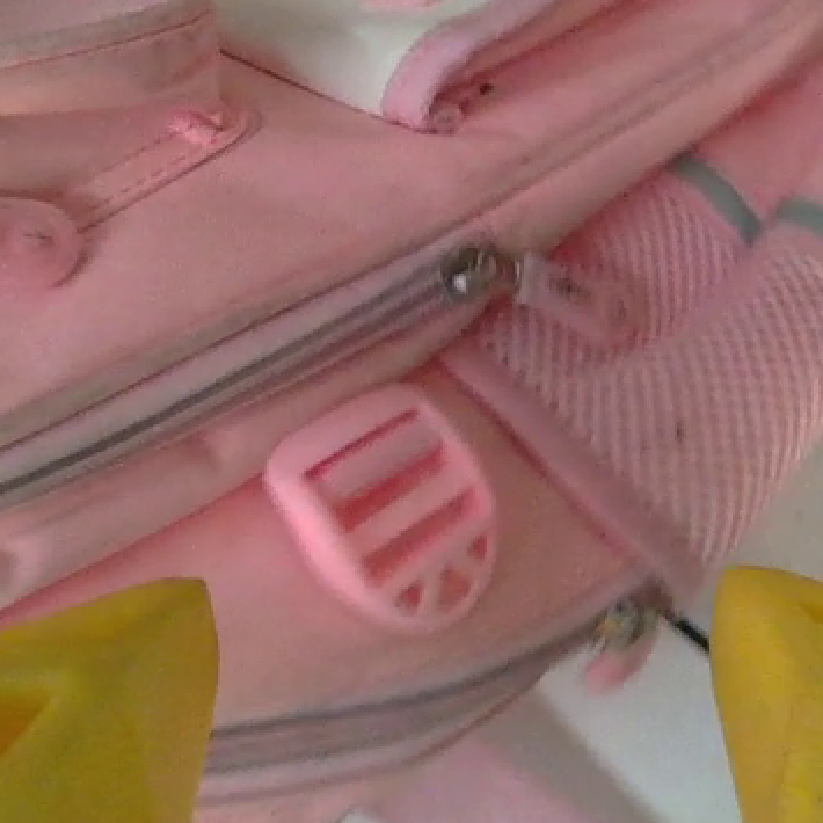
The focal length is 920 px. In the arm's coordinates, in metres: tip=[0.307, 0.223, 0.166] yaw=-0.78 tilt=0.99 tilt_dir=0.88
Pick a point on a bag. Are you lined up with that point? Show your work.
Bag: at (348, 170)
Where the gripper would land, going straight down: (544, 725)
Error right in the picture ≈ -0.026 m
Error up in the picture ≈ 0.094 m
Picture right, in the arm's axes = (cos(yaw), sin(yaw)) = (cos(-0.78), sin(-0.78)) = (0.711, -0.703)
Picture up, in the arm's axes = (-sin(yaw), cos(yaw)) = (0.703, 0.711)
Move = error right × picture right + error up × picture up = -0.026 × (0.711, -0.703) + 0.094 × (0.703, 0.711) = (0.048, 0.085) m
Goal = tip + move = (0.307, 0.223) + (0.048, 0.085) = (0.355, 0.308) m
Length of the move = √(0.048² + 0.085²) = 0.098 m
Lined up (within 0.02 m)? 0.098 ≥ 0.02, so no
